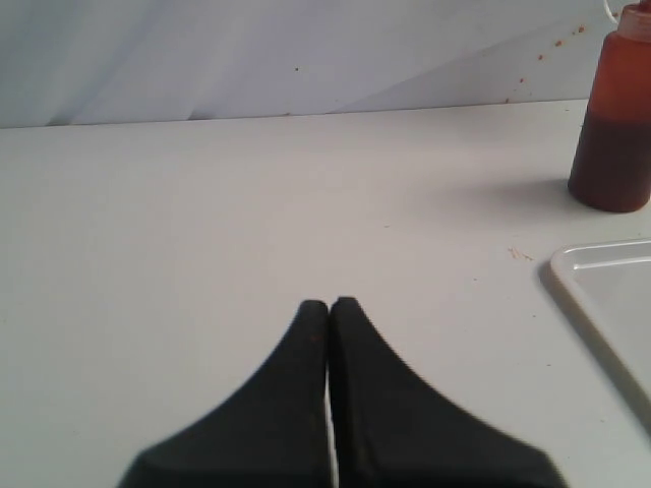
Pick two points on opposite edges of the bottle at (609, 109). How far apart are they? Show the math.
Physical size ≈ 15.3 cm
Edges: (609, 34), (609, 211)
Apparent size = 211 - 34 = 177 px
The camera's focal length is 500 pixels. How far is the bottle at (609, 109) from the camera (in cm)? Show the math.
Depth = focal length * physical size / apparent size = 500 * 15.3 / 177 = 43.2 cm
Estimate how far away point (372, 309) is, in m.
0.36
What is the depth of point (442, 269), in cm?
39.8
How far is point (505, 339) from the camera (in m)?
0.34
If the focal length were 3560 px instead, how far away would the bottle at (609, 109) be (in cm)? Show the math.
Depth = focal length * physical size / apparent size = 3560 * 15.3 / 177 = 307.7 cm
